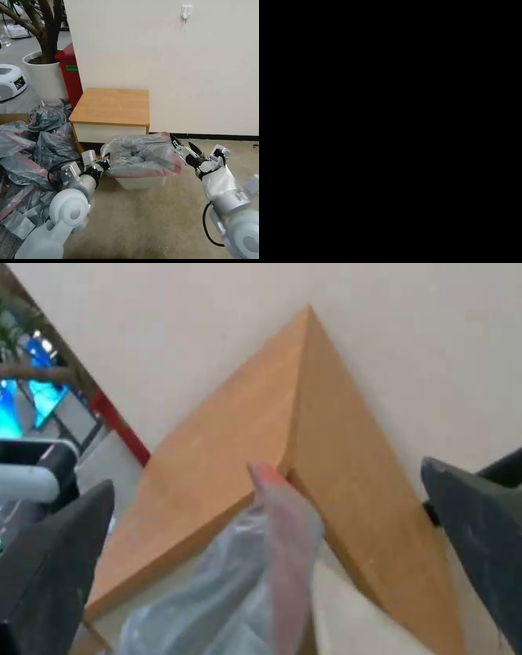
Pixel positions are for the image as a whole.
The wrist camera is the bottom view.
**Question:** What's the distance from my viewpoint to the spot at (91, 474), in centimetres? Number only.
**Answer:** 119.6

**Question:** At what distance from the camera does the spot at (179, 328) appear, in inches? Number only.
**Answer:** 27.7

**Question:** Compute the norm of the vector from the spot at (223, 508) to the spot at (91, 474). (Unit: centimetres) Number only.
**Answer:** 94.2

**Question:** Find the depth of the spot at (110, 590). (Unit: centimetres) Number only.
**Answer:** 50.1

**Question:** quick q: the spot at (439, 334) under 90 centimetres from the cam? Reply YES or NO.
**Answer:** YES

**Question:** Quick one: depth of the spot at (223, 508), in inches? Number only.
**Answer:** 15.7

